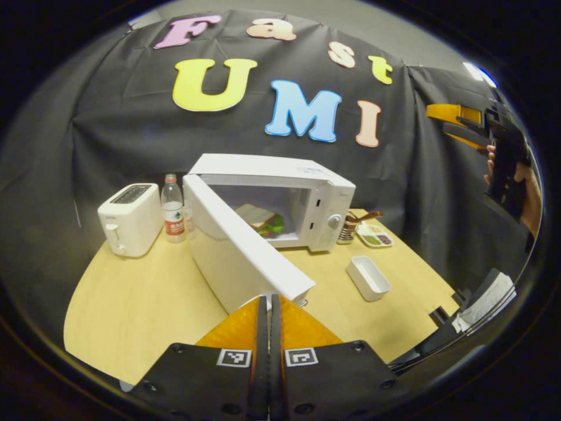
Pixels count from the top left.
Which is nearest the camera out of the spot at pixel (391, 158) and the spot at pixel (326, 267)?
The spot at pixel (326, 267) sits closer.
Farther one, the spot at pixel (201, 116) or the spot at pixel (367, 287)?
My answer is the spot at pixel (201, 116).
For this image, determine the depth of the spot at pixel (132, 200).
The spot at pixel (132, 200) sits about 0.414 m away.
Estimate the true distance between the spot at pixel (367, 287) and the spot at pixel (375, 322).
Around 0.117 m, point to point.
